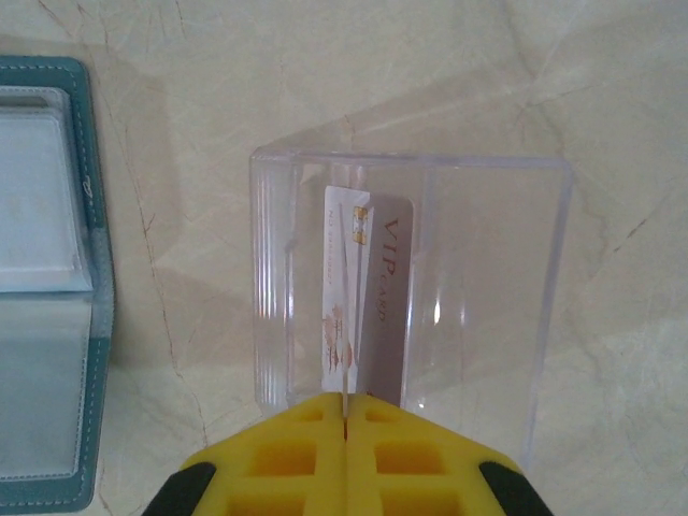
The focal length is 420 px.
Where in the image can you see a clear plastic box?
[484,301]

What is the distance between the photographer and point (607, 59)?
0.152m

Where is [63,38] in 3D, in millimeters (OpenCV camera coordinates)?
(-93, -75, 141)

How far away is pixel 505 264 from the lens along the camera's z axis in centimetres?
16.9

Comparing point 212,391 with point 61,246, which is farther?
point 212,391

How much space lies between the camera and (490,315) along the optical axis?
174mm

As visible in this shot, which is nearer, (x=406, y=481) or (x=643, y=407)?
(x=406, y=481)

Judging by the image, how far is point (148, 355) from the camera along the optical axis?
0.557 ft

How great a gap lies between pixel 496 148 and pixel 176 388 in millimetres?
159

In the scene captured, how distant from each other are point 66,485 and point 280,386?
8.0 centimetres

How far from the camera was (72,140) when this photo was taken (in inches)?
5.62

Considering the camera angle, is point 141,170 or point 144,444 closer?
point 141,170

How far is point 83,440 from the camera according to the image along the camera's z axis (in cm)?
14.5

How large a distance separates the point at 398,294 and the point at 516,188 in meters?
0.084

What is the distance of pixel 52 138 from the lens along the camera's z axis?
137 mm

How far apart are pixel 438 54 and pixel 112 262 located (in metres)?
0.143

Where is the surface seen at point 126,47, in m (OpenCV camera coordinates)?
(-0.073, -0.072, 0.143)

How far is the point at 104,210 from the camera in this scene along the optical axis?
15.4 cm

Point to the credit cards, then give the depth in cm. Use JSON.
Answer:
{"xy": [366, 290], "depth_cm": 10.8}
